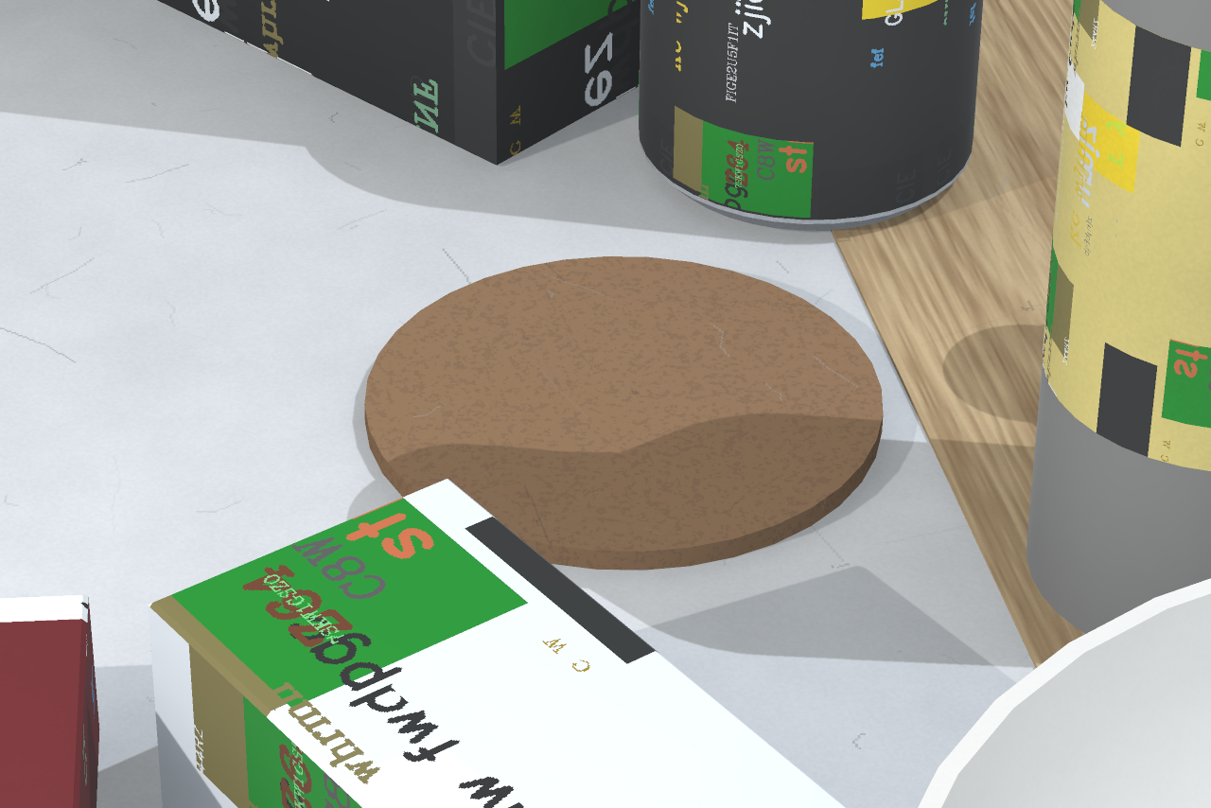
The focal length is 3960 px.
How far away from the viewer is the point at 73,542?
68.0cm

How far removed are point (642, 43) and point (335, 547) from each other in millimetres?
188

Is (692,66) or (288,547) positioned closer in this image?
(288,547)

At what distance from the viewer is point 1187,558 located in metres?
0.640

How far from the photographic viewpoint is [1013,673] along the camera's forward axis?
2.140 feet

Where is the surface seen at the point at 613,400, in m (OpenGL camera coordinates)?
(0.001, 0.001, -0.709)

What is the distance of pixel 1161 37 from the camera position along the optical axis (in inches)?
23.31

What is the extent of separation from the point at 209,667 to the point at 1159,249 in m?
0.159

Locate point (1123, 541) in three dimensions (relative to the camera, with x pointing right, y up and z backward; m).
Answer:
(0.084, -0.022, -0.644)

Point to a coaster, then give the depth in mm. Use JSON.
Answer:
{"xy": [628, 410], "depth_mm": 707}

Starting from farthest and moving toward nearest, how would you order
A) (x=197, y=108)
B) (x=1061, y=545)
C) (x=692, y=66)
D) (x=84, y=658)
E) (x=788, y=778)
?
(x=197, y=108)
(x=692, y=66)
(x=1061, y=545)
(x=84, y=658)
(x=788, y=778)

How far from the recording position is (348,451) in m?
0.702

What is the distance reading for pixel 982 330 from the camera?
0.734 metres

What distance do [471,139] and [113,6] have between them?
0.321ft

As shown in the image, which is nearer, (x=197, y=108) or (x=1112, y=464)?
(x=1112, y=464)

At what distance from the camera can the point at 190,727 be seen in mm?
600

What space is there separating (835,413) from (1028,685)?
0.154 metres

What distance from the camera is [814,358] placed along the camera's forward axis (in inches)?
28.37
